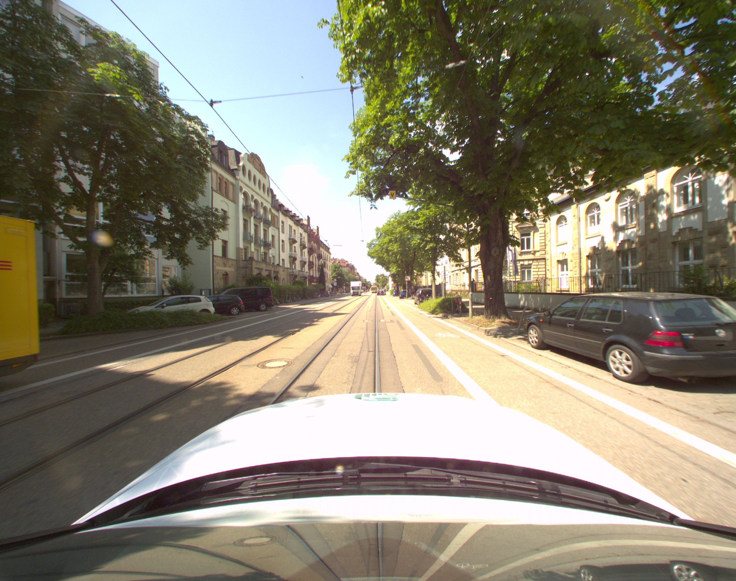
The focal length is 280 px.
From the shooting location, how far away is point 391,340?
818cm

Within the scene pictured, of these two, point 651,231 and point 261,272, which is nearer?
point 651,231

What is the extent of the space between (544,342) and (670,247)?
13.4 m

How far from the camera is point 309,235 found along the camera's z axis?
71.9 metres

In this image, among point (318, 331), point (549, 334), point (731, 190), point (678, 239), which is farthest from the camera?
point (678, 239)

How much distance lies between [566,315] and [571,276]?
60.5 ft

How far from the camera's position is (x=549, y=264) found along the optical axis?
2345 cm

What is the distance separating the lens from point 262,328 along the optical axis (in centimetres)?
1146

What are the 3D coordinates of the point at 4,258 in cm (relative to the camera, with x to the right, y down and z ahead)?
(-584, -48, 435)

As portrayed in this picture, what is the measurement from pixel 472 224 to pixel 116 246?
15484 mm

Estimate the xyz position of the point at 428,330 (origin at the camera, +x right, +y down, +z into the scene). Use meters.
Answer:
(2.11, 1.56, 10.45)

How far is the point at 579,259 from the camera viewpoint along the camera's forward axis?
20.0 m

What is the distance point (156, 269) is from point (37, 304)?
20.8 meters

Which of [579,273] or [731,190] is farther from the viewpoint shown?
[579,273]

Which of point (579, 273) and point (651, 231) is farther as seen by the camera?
point (579, 273)

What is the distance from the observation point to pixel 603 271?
709 inches

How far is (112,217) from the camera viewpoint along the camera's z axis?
42.6 feet

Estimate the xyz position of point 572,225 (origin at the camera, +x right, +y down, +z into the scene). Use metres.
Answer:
(15.01, -4.74, 20.71)

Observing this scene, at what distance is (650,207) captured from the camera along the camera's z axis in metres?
14.8

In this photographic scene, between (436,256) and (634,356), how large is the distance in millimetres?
19314

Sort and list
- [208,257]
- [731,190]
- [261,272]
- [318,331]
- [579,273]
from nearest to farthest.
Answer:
[318,331] < [731,190] < [579,273] < [208,257] < [261,272]

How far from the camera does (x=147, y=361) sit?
20.8 ft

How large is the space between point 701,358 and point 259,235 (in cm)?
4252
